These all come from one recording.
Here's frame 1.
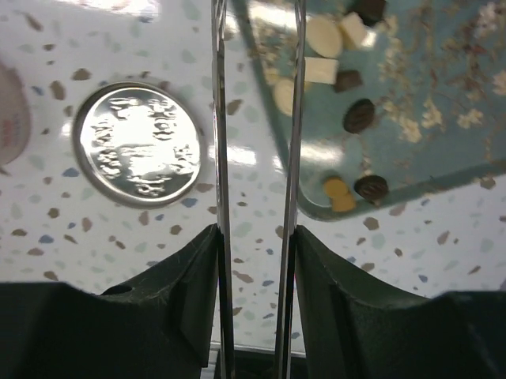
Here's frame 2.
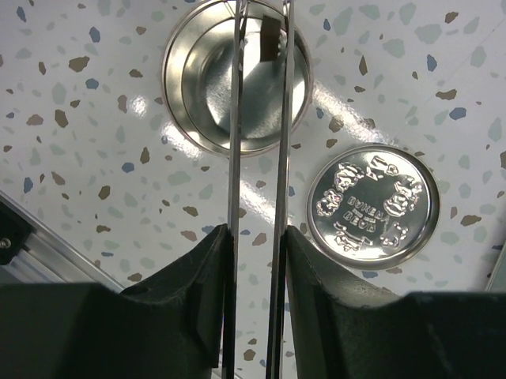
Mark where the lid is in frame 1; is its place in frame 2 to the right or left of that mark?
right
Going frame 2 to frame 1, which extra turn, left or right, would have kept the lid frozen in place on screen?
left
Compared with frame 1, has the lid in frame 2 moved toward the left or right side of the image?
right
